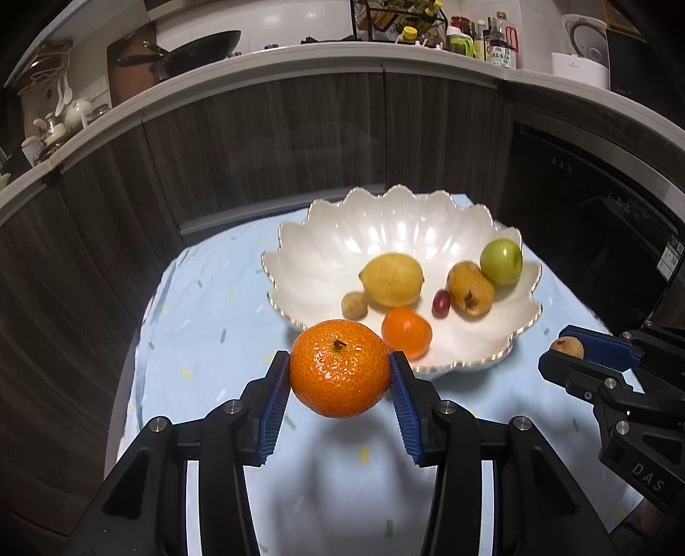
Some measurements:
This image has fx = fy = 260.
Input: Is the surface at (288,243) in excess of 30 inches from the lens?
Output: No
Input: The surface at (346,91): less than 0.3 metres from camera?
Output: No
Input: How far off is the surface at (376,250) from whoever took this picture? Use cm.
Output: The surface at (376,250) sits about 34.4 centimetres away.
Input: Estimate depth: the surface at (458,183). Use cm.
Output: The camera is 68.6 centimetres from the surface at (458,183).
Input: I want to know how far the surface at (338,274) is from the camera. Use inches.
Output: It's about 12.3 inches away.
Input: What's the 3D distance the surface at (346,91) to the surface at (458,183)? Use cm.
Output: Looks like 42.2 centimetres.
